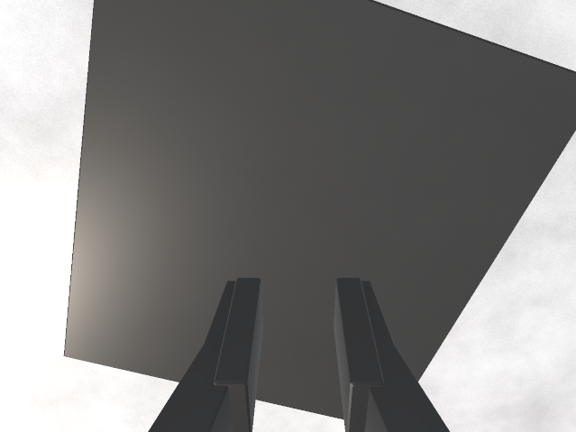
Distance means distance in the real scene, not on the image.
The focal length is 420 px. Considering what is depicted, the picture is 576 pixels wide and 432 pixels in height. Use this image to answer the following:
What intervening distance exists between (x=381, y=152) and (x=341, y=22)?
0.053 m

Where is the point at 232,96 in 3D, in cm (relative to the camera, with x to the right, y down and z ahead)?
(-2.2, -4.7, 16.5)

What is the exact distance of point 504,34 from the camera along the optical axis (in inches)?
7.07

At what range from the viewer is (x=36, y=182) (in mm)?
215

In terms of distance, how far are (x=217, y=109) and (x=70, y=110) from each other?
0.266 ft

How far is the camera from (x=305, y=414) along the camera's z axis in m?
0.289

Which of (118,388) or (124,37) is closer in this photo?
(124,37)

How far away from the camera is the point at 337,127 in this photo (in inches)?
6.69

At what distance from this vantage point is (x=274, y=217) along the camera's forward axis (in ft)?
0.620

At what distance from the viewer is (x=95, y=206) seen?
0.188 meters

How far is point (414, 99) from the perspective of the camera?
6.47 inches

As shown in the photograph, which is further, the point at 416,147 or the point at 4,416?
the point at 4,416

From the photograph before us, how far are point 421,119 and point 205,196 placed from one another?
97 millimetres

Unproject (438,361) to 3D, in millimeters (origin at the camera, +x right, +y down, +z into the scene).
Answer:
(96, 92, 265)

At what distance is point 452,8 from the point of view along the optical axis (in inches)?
6.91

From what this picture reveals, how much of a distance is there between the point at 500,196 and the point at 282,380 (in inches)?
5.86
